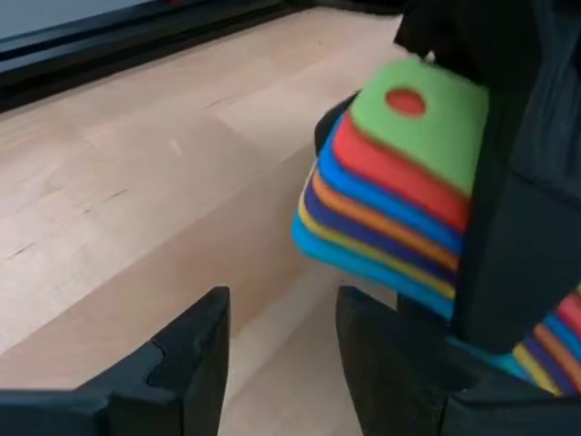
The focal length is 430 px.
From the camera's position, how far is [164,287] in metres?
0.16

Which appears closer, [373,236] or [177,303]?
[373,236]

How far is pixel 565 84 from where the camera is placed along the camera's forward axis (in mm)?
90

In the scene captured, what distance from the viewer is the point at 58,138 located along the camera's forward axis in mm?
182

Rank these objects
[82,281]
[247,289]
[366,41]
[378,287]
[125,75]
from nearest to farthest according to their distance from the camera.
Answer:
[82,281]
[247,289]
[378,287]
[125,75]
[366,41]

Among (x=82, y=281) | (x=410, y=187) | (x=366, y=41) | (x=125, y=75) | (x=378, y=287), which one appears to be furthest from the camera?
(x=366, y=41)

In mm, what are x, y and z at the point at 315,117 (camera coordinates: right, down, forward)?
(14, -59, 257)

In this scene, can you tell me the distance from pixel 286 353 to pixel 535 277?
0.305ft

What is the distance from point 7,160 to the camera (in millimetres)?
166

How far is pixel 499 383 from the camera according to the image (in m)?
0.06

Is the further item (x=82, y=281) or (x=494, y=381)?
(x=82, y=281)

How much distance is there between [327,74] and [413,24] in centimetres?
15.3

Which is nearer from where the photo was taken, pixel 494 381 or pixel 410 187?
pixel 494 381

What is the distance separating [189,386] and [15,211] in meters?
0.13

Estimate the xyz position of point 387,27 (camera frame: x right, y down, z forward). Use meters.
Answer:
(0.082, -0.163, 0.378)

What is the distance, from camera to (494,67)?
4.02 inches

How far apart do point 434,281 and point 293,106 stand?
0.17 m

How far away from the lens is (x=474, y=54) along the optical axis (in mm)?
109

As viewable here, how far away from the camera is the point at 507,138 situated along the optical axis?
0.09 m

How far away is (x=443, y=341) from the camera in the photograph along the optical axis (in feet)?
0.25

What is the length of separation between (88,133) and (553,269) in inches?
7.24

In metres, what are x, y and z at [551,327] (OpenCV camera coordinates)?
(0.056, 0.024, 0.098)
